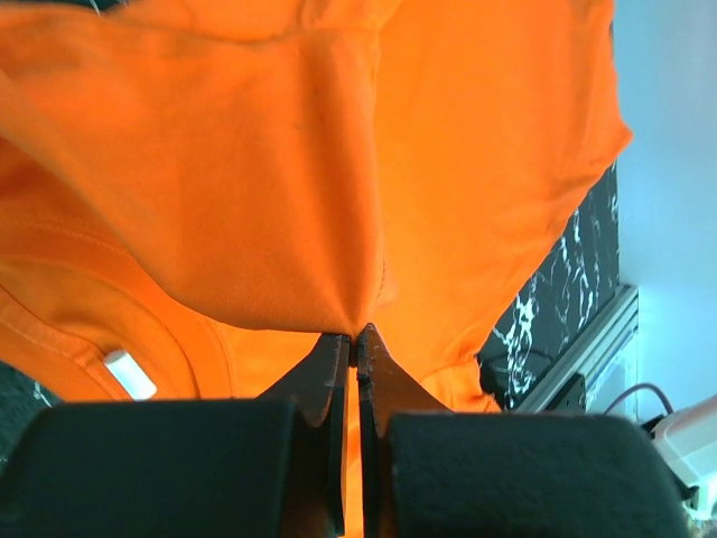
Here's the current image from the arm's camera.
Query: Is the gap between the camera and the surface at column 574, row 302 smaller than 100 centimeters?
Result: yes
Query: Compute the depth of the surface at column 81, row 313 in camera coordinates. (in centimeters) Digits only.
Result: 19.0
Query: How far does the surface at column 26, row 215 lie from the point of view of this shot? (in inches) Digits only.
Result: 7.0
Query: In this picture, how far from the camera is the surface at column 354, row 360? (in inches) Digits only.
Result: 4.3
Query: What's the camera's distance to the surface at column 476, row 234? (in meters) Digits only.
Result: 0.384
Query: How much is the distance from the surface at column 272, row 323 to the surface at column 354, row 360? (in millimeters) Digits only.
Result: 42
